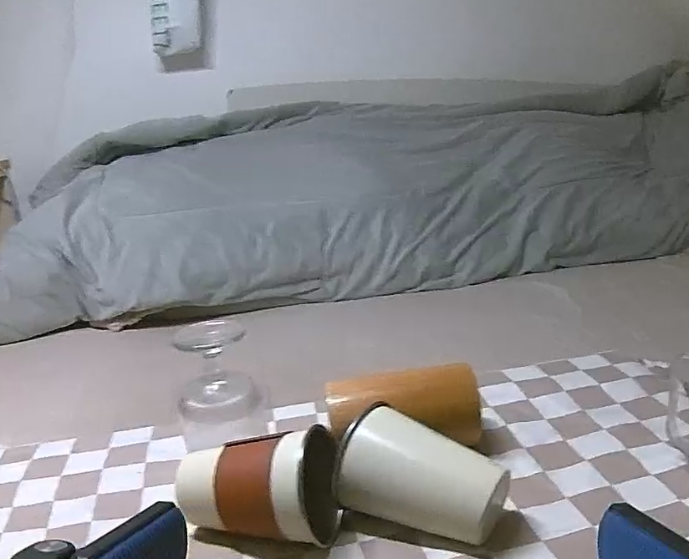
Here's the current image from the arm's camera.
[request] hey which is further back, the bed near <687, 305> or point <445, 556>
[reply] the bed near <687, 305>
